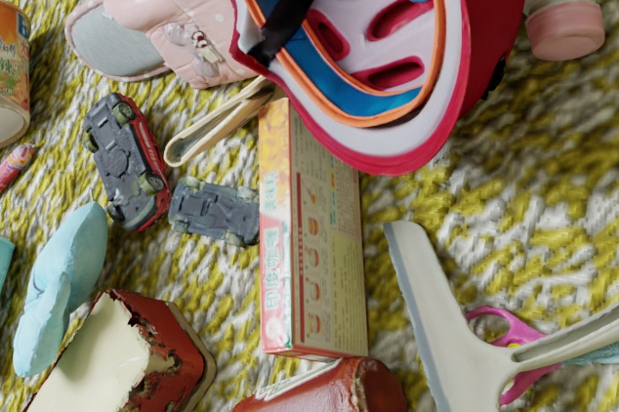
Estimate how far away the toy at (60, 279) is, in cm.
69.0
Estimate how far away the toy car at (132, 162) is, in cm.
73.0
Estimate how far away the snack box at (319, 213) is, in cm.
56.3
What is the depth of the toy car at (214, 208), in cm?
65.3
